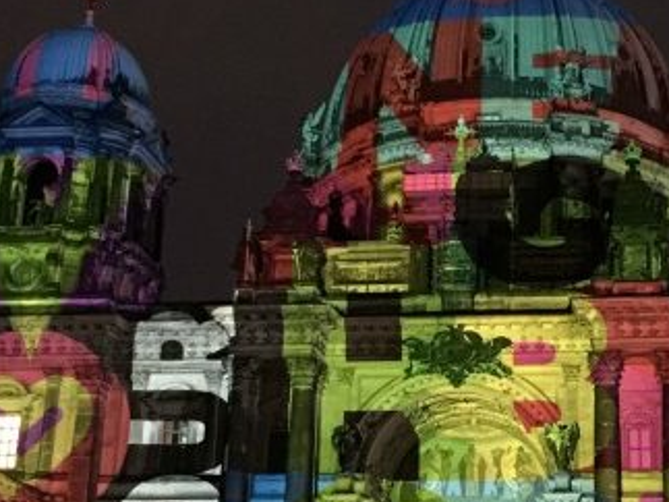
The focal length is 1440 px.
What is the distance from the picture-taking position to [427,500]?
59.1 meters

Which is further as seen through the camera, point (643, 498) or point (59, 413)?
point (59, 413)

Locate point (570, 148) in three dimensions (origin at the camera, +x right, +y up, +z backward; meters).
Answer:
(11.05, 4.83, -66.93)

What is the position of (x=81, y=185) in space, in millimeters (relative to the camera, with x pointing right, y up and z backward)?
(-10986, 2845, -64671)

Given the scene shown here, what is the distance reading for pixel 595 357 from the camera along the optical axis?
173ft

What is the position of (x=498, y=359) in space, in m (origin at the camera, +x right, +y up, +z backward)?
(6.24, -4.16, -54.73)

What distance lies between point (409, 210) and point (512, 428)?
1349 centimetres

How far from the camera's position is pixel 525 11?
72.9m

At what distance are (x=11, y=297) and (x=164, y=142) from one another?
1155cm

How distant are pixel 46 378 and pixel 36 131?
11424mm

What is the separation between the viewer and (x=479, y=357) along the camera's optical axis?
179ft

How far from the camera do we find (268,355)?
56.0 metres

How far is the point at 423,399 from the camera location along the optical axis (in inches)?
2210

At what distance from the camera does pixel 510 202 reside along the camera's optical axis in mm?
63182

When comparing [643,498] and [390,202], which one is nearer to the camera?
[643,498]

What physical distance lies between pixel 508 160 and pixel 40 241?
68.9ft

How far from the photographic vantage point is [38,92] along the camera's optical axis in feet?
219

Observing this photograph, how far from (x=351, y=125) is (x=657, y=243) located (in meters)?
22.9

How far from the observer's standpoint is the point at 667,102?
7336 cm

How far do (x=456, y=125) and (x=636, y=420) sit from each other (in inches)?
800

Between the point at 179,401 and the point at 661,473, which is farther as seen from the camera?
the point at 179,401
